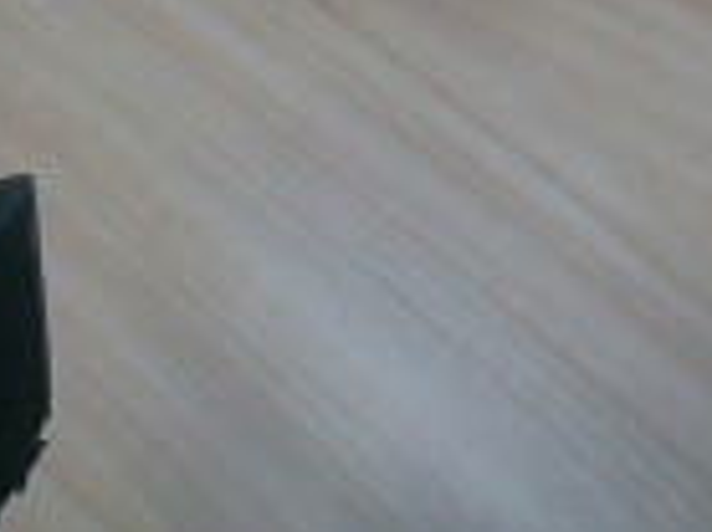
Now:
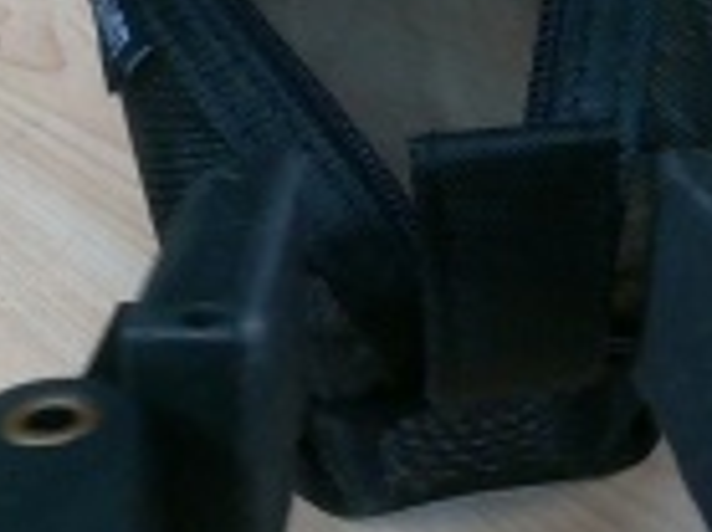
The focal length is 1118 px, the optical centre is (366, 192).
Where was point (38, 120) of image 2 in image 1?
out of view
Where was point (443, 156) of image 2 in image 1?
out of view
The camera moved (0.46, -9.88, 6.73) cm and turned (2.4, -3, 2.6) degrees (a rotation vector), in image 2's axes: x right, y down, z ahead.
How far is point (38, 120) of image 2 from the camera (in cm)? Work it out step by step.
Same point in image 1: out of view, so can't triangulate
Estimated depth ~ 23.3 cm
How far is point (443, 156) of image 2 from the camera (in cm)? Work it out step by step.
Same point in image 1: out of view, so can't triangulate
Estimated depth ~ 9.5 cm
